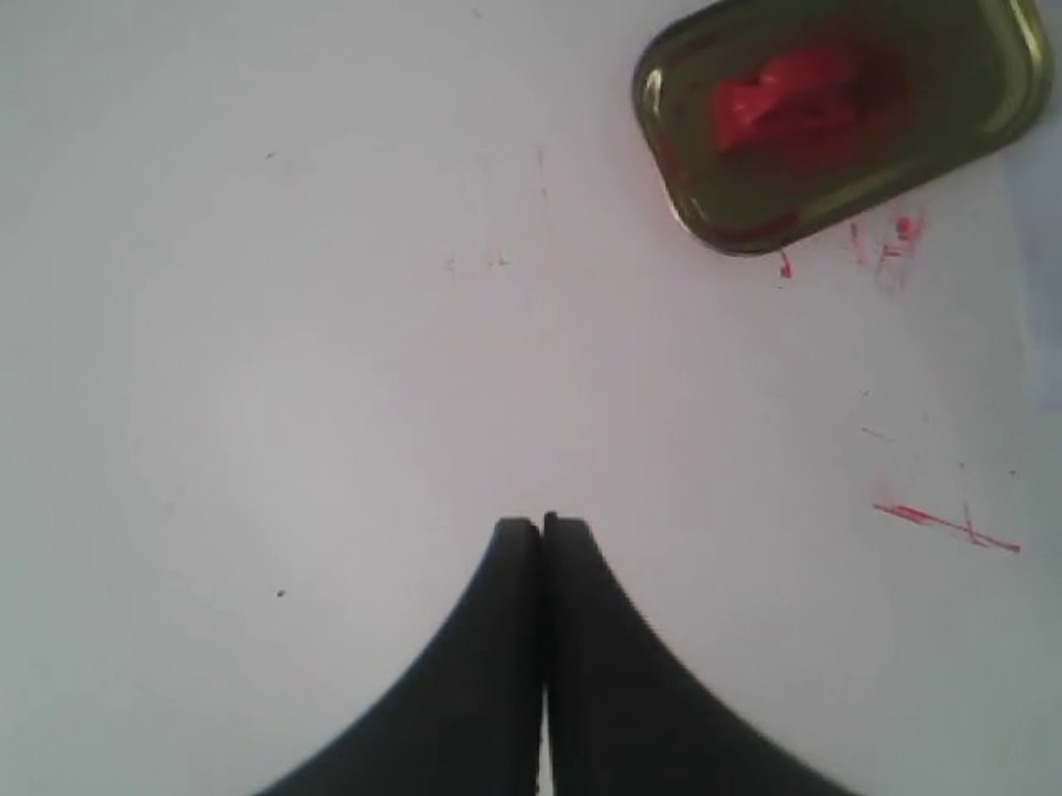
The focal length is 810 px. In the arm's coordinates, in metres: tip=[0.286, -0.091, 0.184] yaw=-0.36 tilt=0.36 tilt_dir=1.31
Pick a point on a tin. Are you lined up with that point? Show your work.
Tin: pixel (953, 83)
Spot straight below the gripper: (551, 447)
Gap right in the picture ~ 0.139 m
Gap up in the picture ~ 0.126 m
Picture right, in the arm's axes = (cos(yaw), sin(yaw)) = (cos(-0.36), sin(-0.36)) = (0.936, -0.352)
Picture up, in the arm's axes = (-sin(yaw), cos(yaw)) = (0.352, 0.936)
Move = gap right * picture right + gap up * picture up = 0.139 * (0.936, -0.352) + 0.126 * (0.352, 0.936) = (0.174, 0.069) m
Goal = tip + move = (0.286, -0.091) + (0.174, 0.069) = (0.460, -0.022) m
Length of the move = sqrt(0.174**2 + 0.069**2) = 0.187 m
Lined up (within 0.02 m)? 0.187 >= 0.02, so no
